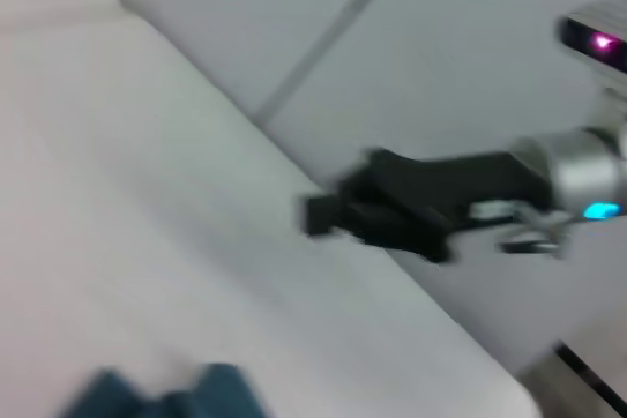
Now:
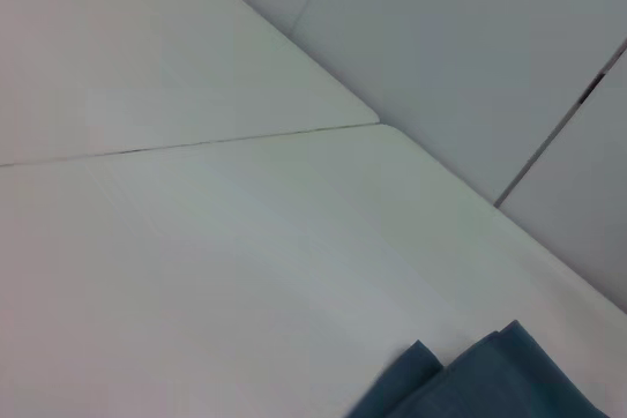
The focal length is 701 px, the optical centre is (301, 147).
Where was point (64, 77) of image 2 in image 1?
out of view
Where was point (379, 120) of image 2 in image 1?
[123, 4]
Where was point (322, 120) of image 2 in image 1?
[31, 8]
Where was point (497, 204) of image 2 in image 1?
[256, 119]
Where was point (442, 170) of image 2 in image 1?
[196, 75]
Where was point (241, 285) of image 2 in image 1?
out of view
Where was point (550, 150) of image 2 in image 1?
[317, 63]
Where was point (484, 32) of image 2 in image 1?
out of view
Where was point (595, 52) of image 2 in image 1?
out of view
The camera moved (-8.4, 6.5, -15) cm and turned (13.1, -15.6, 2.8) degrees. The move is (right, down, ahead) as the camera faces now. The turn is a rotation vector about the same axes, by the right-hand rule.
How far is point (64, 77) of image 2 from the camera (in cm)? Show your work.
Match in image 1: out of view, so can't triangulate
Depth ≈ 58.4 cm
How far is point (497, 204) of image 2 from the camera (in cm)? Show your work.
Match in image 1: (256, 119)
Lens distortion: small
Corrected for the turn = (256, 119) rotated by (-13.1, 15.6, -2.8) degrees = (453, 280)
Disparity in y = 280 − 204 = 76 px
Pixels from centre = 280 − 147 = 133 px
Depth = (focal length × move down − pixels from centre × move ahead) / disparity = (701 × 6.5 − 133 × (-15)) / 76 = (4556.5 − (-1995)) / 76 = 6551.5 / 76 = 86.2 cm
